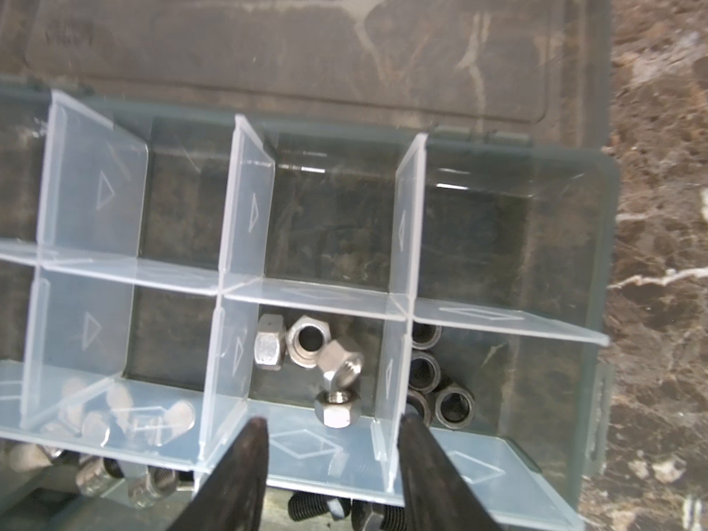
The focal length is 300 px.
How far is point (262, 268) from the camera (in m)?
0.17
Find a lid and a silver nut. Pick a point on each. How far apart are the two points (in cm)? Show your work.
Lid: pixel (484, 63), depth ≈ 16.5 cm
Silver nut: pixel (339, 360), depth ≈ 14.8 cm
Gap in the image plane ≈ 16.7 cm
Depth gap = 16.5 − 14.8 = 1.7 cm
Distance = √(gap in the image plane² + depth gap²) = √(16.7² + 1.7²) = 16.8 cm
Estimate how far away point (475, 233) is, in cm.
16.4
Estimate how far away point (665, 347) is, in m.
0.16
